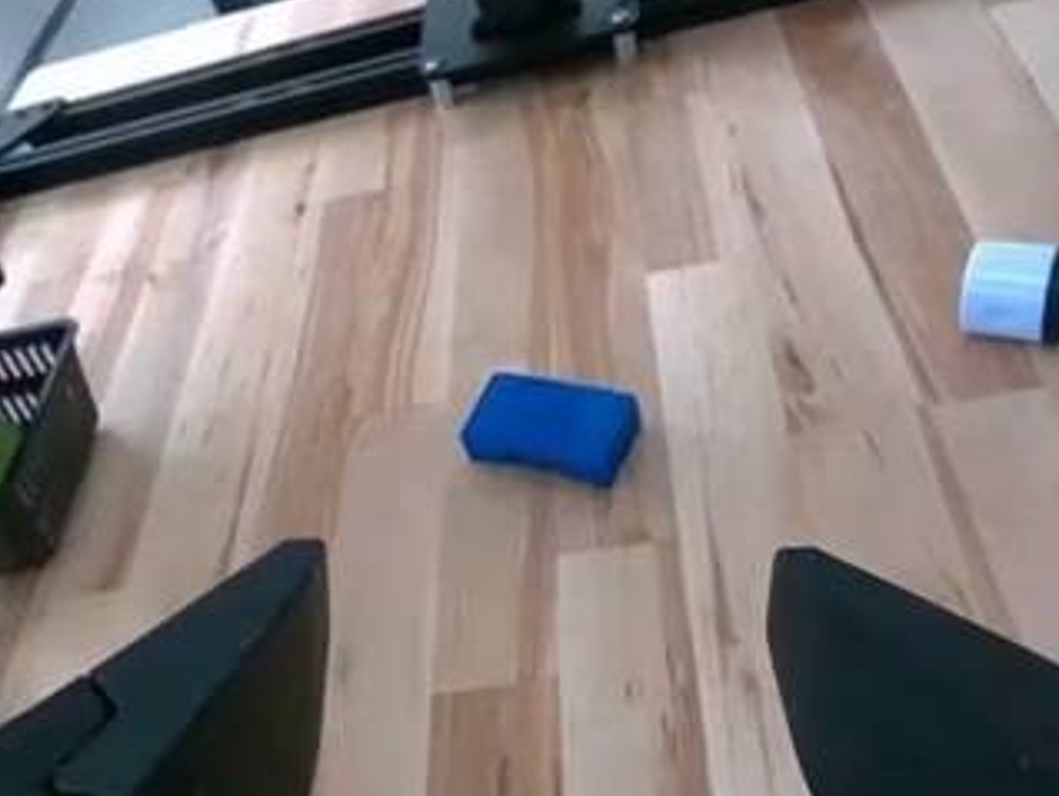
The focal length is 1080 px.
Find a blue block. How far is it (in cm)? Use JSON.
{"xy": [544, 421], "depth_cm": 40.9}
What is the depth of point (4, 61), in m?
2.918
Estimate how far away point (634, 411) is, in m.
0.405
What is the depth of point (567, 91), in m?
0.590
